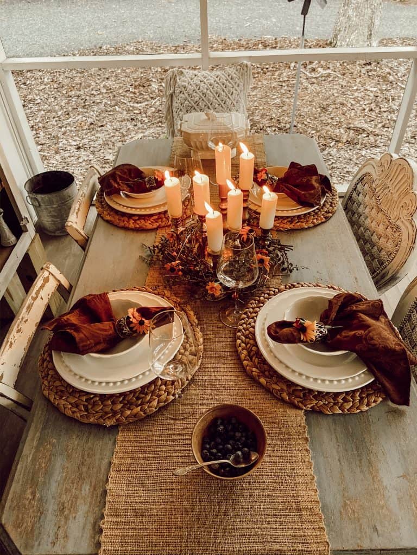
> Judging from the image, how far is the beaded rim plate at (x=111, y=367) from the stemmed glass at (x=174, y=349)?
0.14 m
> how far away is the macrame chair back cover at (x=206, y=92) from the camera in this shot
2.36 m
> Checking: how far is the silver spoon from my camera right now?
1.06 m
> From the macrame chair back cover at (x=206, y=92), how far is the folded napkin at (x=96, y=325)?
1.43 m
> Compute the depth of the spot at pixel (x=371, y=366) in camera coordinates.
1.20 m
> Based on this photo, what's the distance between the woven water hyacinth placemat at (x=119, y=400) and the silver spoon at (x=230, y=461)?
0.28 m
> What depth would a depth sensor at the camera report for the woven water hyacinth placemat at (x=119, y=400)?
1.19 m
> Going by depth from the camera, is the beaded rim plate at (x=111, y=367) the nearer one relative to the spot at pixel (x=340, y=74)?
Yes
